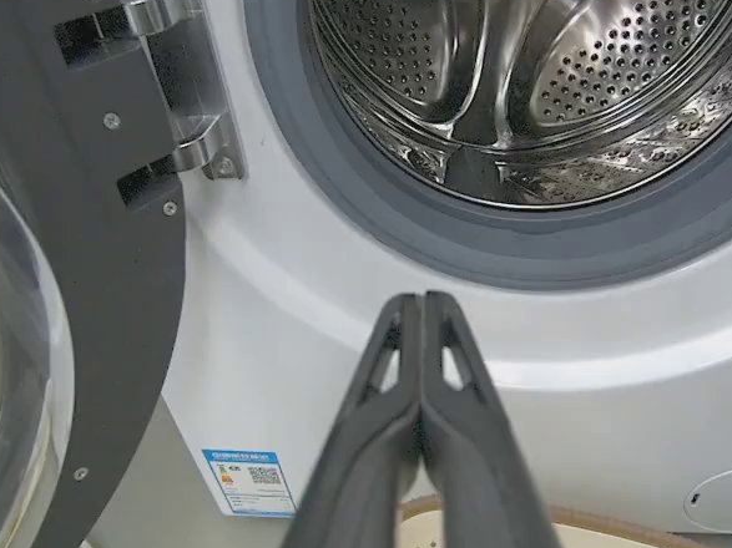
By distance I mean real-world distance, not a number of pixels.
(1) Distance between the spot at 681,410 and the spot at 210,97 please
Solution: 0.395 metres
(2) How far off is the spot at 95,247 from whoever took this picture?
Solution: 0.317 metres
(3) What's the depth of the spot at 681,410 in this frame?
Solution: 0.437 metres
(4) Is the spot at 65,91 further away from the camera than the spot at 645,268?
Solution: no
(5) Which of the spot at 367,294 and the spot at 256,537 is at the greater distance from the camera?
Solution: the spot at 256,537
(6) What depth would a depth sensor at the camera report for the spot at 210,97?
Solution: 0.364 metres
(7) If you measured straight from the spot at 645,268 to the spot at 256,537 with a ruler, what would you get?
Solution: 0.484 metres
